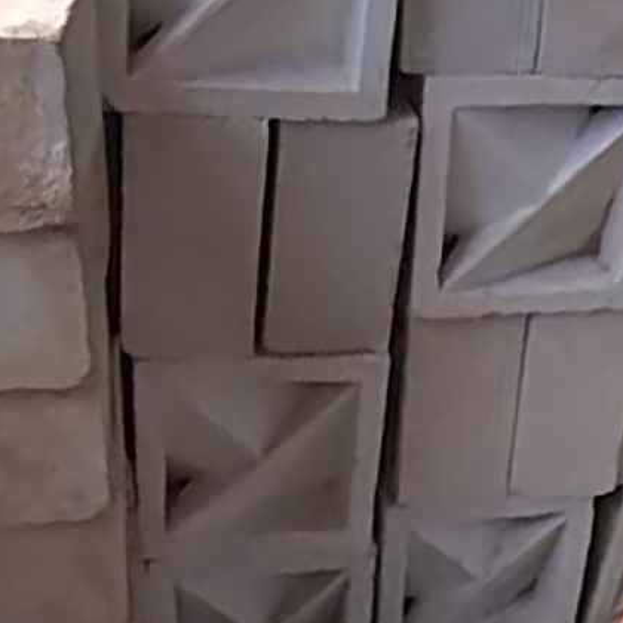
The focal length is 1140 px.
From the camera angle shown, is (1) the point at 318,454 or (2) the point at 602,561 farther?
(2) the point at 602,561

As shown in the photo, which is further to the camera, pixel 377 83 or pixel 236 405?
pixel 236 405

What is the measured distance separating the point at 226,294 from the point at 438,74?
0.23 metres

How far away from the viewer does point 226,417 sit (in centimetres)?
92.2

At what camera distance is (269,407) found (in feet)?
3.04

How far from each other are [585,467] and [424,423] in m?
0.17

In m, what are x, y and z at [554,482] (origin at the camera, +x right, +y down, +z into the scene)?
(0.224, 0.159, 1.039)

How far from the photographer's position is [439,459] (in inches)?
39.49

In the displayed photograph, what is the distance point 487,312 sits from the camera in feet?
3.04

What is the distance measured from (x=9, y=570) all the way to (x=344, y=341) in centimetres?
31.9

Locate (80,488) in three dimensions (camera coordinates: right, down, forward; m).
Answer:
(-0.138, 0.106, 0.695)

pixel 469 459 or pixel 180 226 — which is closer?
pixel 180 226

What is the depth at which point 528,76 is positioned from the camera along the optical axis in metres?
0.84

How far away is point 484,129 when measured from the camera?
0.86 m

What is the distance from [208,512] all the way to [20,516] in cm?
30.1

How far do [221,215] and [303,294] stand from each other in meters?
0.09

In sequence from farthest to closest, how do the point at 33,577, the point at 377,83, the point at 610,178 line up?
the point at 610,178
the point at 377,83
the point at 33,577

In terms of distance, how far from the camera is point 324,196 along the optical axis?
2.793ft

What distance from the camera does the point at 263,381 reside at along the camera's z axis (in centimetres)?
91.6

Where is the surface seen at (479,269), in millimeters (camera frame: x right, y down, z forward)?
(136, -34, 908)

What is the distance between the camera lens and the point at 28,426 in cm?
66.3

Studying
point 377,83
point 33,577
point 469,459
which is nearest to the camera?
point 33,577

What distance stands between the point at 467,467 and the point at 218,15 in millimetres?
466
